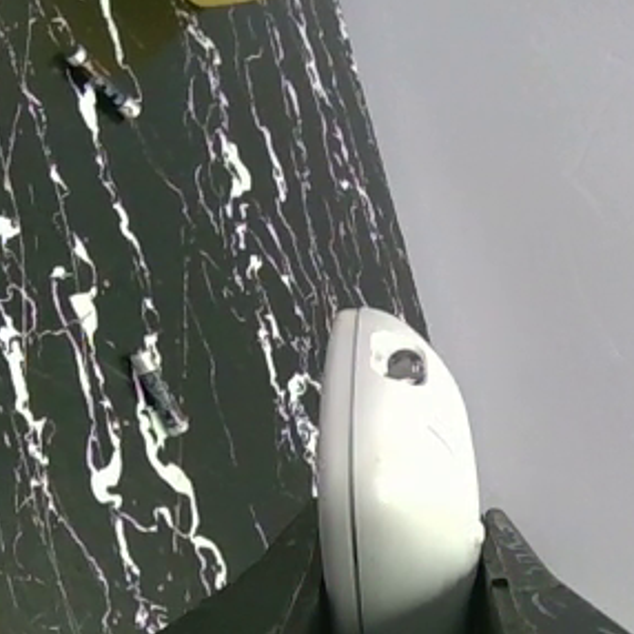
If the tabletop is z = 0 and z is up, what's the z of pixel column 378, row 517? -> around 218mm
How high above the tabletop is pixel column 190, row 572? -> around 0mm
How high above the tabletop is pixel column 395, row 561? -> around 217mm
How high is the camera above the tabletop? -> around 261mm
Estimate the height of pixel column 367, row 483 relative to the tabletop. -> around 218mm
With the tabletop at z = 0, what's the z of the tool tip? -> around 200mm
